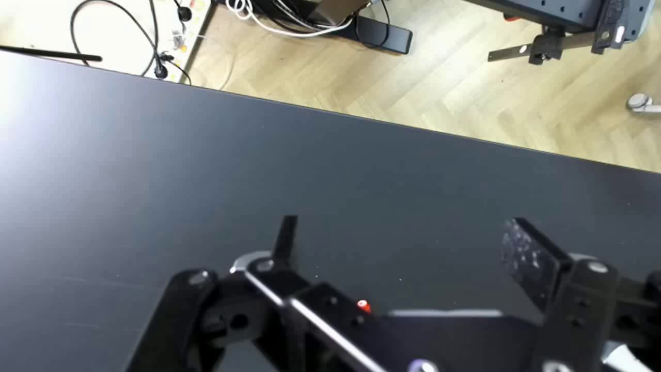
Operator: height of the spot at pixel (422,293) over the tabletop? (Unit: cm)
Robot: It's 0.0 centimetres up.
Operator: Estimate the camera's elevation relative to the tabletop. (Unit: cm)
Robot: The camera is at 45.7 centimetres.
